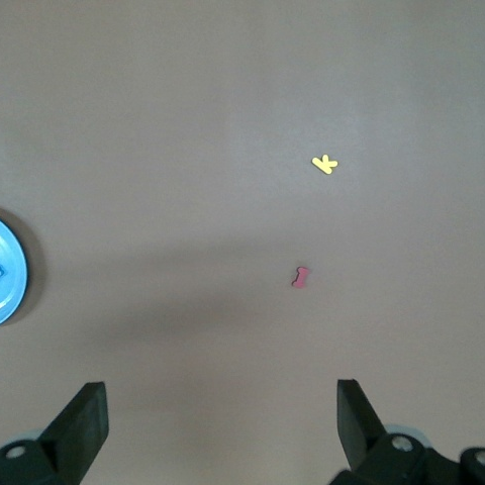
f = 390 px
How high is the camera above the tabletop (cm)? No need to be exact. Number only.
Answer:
60
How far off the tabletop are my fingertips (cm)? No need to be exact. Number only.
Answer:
44
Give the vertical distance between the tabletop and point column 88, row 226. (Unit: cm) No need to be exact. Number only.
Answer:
0
